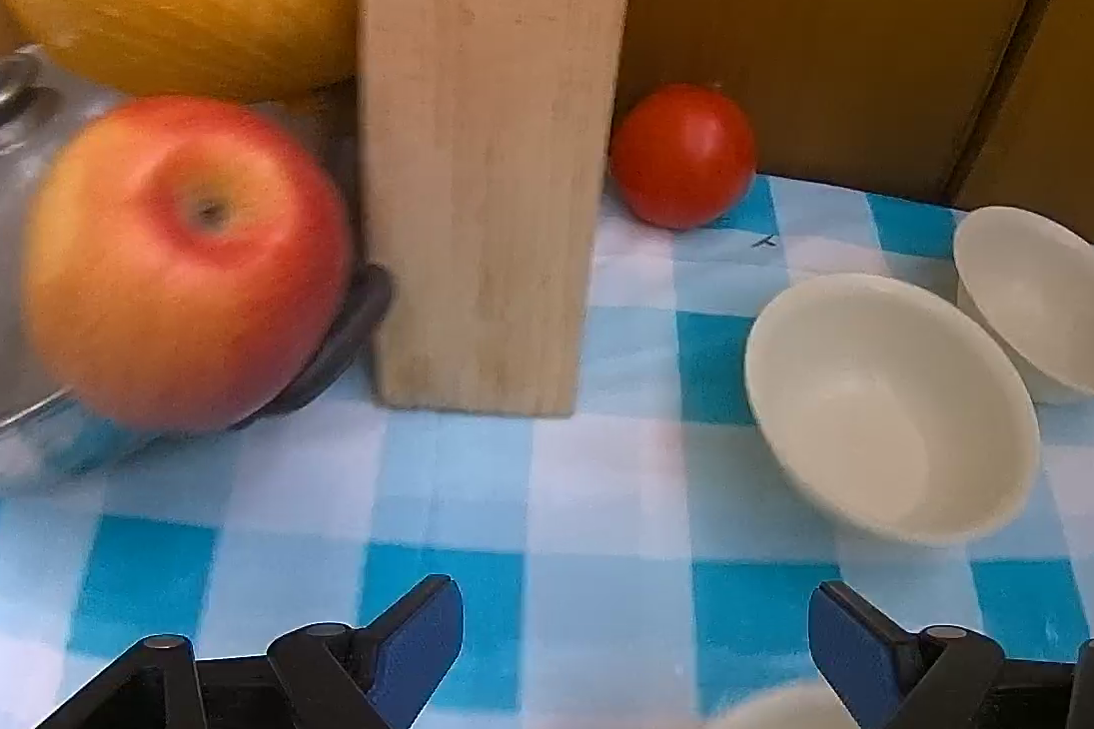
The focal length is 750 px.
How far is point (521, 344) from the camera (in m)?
0.250
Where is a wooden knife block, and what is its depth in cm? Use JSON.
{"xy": [494, 77], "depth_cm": 18.5}
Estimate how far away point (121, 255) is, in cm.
11.6
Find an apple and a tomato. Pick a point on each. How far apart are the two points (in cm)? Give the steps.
Apple: at (184, 257), depth ≈ 12.4 cm
Tomato: at (683, 157), depth ≈ 30.7 cm
Offset in the image plane ≈ 13.5 cm
Depth offset = 30.7 − 12.4 = 18.3 cm
Distance = √(offset in the image plane² + depth offset²) = √(13.5² + 18.3²) = 22.7 cm
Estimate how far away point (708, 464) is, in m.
0.275
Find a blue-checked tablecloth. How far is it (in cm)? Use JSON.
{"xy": [613, 506], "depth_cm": 26.0}
